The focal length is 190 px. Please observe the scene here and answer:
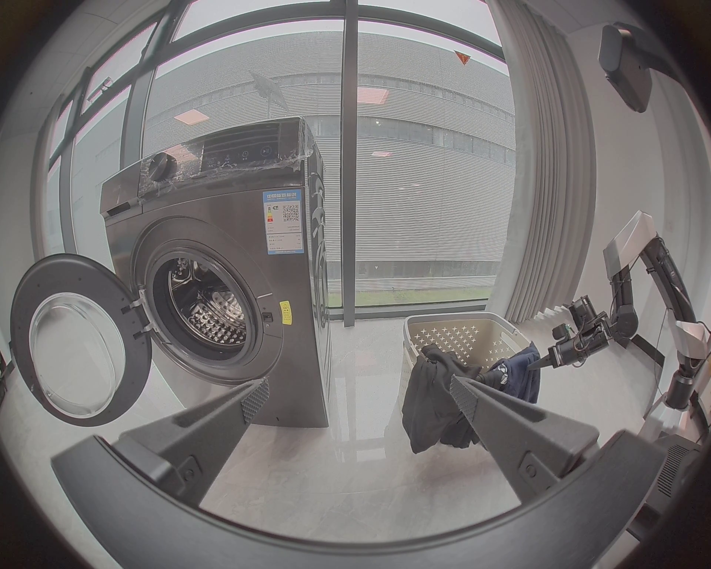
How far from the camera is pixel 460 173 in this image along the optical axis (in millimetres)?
988

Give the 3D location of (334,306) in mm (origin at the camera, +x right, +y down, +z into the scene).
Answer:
(-137, 147, 1232)

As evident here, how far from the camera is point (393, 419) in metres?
0.596

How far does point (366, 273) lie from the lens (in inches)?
47.51

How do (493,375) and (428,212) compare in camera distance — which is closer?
(493,375)

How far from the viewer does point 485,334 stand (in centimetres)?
62.0

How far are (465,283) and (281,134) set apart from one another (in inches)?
56.61

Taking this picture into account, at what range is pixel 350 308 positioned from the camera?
111.5 centimetres

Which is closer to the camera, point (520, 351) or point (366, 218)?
point (520, 351)

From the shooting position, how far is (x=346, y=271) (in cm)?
102.2

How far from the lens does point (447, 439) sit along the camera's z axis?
0.457 metres

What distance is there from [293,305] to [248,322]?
12.1 centimetres

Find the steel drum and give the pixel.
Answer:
(208, 307)

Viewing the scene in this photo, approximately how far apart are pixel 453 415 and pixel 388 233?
3.187 ft

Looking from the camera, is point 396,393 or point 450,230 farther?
point 450,230

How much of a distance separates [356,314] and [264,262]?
929 millimetres

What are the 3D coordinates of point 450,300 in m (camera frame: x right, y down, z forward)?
(0.713, 0.130, 1.354)

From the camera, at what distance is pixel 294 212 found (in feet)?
0.991
